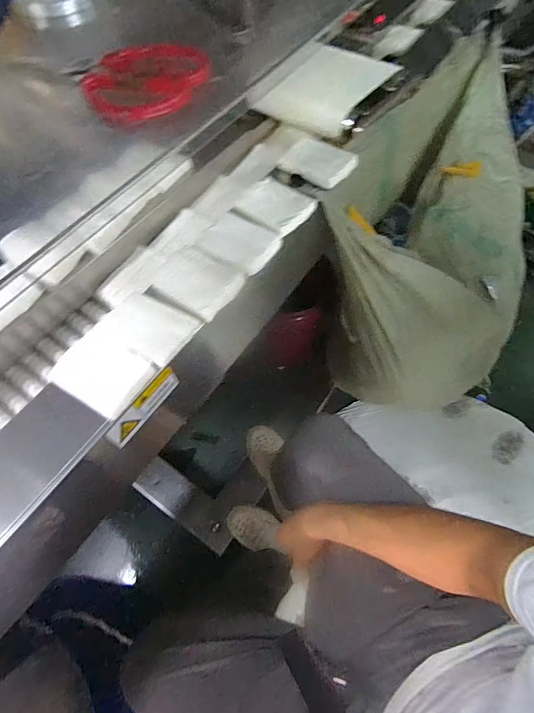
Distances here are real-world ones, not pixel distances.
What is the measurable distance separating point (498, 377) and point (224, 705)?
1.575 m

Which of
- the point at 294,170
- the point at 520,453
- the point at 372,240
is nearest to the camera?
the point at 294,170

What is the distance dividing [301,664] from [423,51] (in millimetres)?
1499

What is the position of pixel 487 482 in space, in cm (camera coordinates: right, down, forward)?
(69.7, 39.8, 123.1)

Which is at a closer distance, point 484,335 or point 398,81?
point 398,81

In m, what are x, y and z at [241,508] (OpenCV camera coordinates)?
(-0.069, 0.408, 1.050)

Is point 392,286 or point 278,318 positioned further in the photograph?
point 278,318

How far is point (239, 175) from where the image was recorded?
677 mm

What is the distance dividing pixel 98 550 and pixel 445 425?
117.3cm

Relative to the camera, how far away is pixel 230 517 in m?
1.039

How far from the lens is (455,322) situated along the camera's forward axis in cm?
85.1

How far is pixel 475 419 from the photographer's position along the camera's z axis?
1.318m

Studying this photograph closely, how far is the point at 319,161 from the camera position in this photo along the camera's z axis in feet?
1.917

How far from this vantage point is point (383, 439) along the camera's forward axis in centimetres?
129.7

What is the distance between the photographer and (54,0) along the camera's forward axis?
0.412 metres

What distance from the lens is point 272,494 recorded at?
3.481 feet

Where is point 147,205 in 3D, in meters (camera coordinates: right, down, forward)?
(-0.184, -0.233, 0.602)

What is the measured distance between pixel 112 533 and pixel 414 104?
137.9 centimetres

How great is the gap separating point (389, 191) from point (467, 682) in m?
0.830

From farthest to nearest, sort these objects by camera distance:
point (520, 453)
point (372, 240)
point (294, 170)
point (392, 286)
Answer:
1. point (520, 453)
2. point (392, 286)
3. point (372, 240)
4. point (294, 170)

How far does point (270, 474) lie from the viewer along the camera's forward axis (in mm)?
1077

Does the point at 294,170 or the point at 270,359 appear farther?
the point at 270,359

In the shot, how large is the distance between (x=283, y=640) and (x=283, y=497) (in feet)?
1.701
